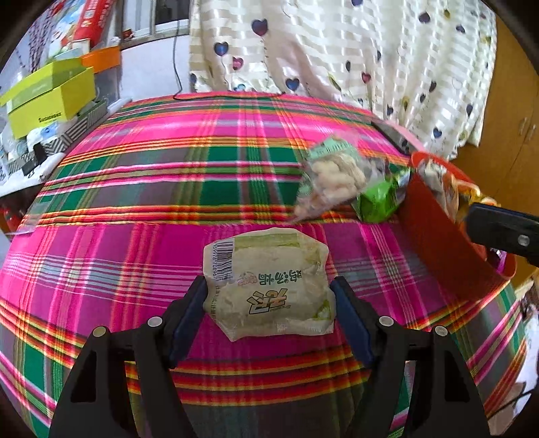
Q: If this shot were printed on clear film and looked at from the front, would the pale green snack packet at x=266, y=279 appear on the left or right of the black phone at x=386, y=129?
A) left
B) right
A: A)
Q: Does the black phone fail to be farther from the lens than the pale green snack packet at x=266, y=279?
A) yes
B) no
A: B)
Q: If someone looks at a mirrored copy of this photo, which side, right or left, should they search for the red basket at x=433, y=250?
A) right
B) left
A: B)
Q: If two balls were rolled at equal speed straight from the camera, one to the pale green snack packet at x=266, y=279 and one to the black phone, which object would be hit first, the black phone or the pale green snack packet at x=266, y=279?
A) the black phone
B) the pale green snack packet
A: B)
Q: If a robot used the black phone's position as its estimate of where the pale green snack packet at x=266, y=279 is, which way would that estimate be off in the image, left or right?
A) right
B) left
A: A)
